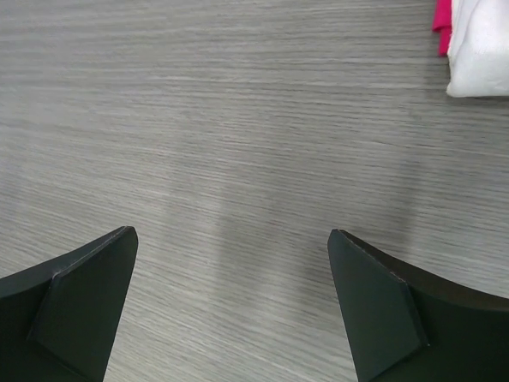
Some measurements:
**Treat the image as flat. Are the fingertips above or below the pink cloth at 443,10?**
The fingertips appear below the pink cloth at 443,10 in the image.

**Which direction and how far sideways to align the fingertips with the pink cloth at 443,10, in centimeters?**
Maybe 10.5 cm to the right.

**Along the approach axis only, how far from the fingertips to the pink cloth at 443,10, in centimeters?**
Approximately 9.5 cm.

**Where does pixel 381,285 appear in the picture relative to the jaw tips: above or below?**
In the picture, pixel 381,285 is below the jaw tips.

